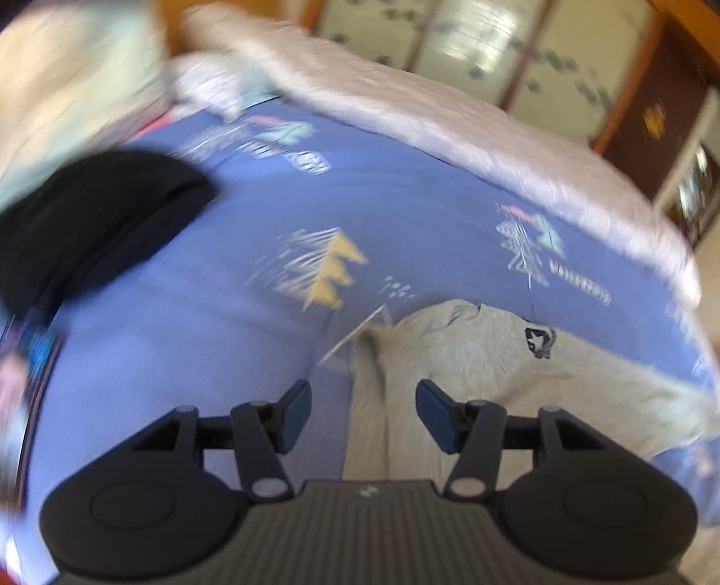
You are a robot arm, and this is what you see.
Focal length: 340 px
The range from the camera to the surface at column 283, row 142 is 54.5 cm.
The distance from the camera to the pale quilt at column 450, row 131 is 72.2 cm.
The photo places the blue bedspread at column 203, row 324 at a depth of 25.8 cm.
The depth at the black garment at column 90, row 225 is 22.4 cm.
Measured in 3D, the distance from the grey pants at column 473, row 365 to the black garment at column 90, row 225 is 38.6 cm.
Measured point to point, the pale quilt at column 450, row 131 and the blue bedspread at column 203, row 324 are 73.1 cm apart.
